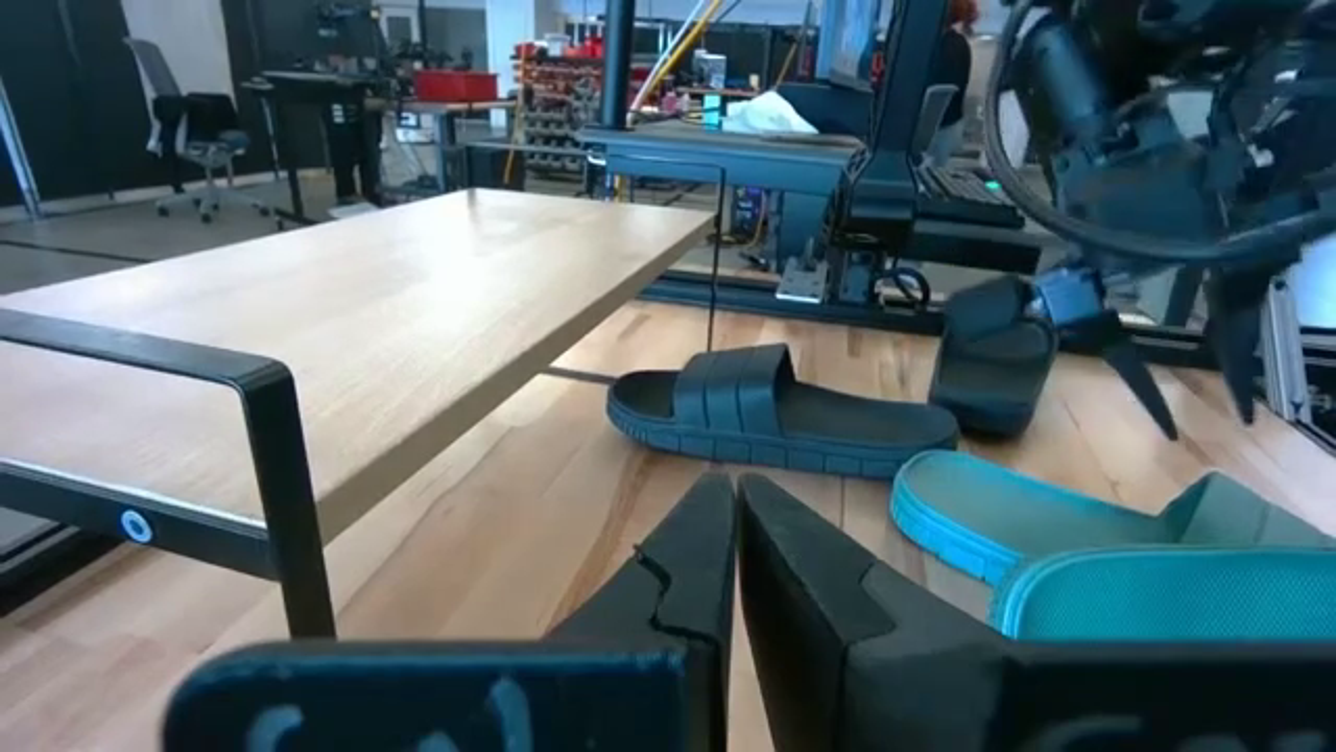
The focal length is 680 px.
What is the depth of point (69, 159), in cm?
346.2
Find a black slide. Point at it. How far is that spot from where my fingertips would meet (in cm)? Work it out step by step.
Where the fingertips would meet: pixel (736, 501), depth ≈ 11.0 cm
Black slide: pixel (758, 425), depth ≈ 40.8 cm
Ahead = object depth - fingertip depth = 40.8 - 11.0 = 29.8 cm
Right of the fingertips ≈ 4.1 cm
Down from the fingertips ≈ 0.6 cm
Distance = √(ahead² + right² + down²) = √(29.8² + 4.1² + 0.6²) = 30.1 cm
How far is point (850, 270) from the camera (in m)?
0.686
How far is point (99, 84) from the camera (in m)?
3.455
